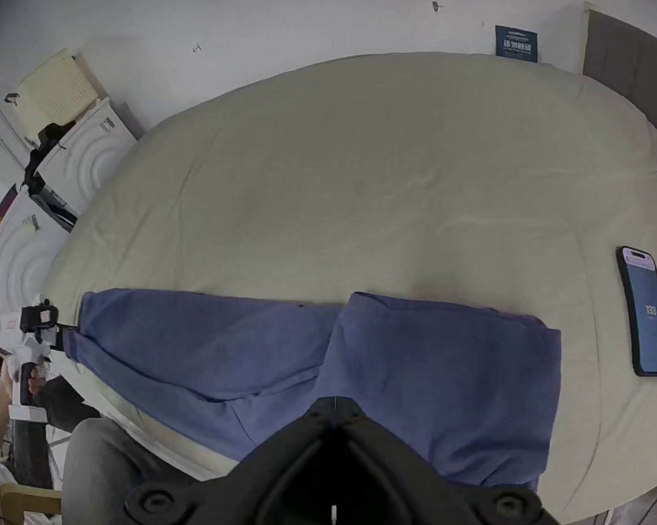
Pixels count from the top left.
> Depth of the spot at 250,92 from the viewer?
About 782 millimeters
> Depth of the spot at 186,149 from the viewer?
About 598 millimeters
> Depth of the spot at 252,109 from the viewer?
About 624 millimeters
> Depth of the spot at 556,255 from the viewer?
About 196 millimeters
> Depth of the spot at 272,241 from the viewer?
About 305 millimeters
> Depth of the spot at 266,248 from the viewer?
About 301 millimeters
